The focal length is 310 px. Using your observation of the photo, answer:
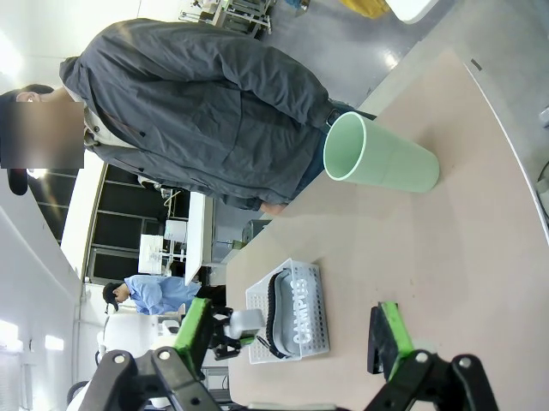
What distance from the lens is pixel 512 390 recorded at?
0.800 feet

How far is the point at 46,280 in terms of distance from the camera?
3.22m

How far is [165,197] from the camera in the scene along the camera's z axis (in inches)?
243.99

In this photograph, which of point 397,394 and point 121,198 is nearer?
point 397,394

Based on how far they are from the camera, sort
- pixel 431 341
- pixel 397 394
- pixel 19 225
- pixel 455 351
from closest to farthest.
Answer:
pixel 397 394, pixel 455 351, pixel 431 341, pixel 19 225

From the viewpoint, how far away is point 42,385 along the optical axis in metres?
2.61

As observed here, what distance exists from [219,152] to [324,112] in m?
0.26

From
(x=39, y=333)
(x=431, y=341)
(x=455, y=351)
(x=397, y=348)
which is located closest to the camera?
(x=397, y=348)

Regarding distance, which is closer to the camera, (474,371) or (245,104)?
(474,371)

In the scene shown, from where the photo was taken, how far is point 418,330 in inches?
15.80

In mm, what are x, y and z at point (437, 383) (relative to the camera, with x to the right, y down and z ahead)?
(57, 60, 86)

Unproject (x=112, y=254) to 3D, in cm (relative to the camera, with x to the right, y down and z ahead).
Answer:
(-340.1, 87.3, 584.8)

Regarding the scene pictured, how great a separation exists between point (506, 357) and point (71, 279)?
585.8cm

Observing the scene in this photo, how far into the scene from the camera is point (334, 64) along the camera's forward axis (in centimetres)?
230.9

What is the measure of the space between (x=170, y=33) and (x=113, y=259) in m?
6.32

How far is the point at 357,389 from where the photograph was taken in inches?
19.45

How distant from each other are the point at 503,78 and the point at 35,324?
4.62 m

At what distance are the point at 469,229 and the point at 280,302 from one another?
417mm

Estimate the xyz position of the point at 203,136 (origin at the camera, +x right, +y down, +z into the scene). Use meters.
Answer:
(-0.159, -0.172, 0.665)

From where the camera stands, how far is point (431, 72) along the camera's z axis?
0.43m

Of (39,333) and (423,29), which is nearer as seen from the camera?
(423,29)

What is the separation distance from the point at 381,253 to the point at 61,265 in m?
4.91

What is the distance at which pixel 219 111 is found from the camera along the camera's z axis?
662 millimetres
